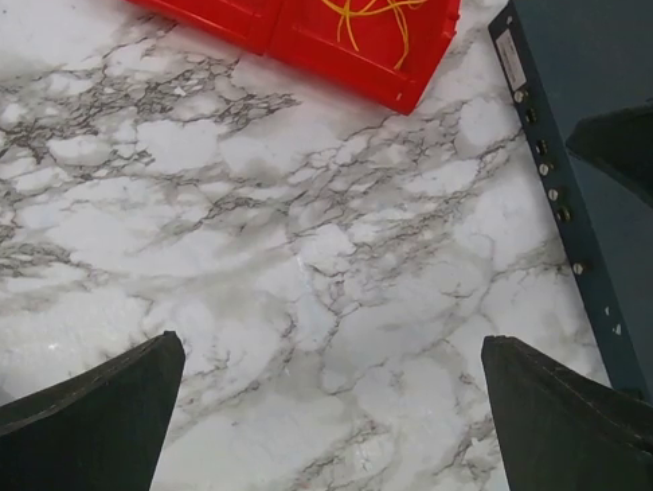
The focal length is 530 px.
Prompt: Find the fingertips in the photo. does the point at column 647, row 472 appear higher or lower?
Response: lower

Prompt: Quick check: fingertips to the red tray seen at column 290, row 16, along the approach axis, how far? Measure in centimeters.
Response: 30.1

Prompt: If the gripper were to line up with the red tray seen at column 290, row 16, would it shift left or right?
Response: left

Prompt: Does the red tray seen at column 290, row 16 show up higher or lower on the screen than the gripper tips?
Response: higher

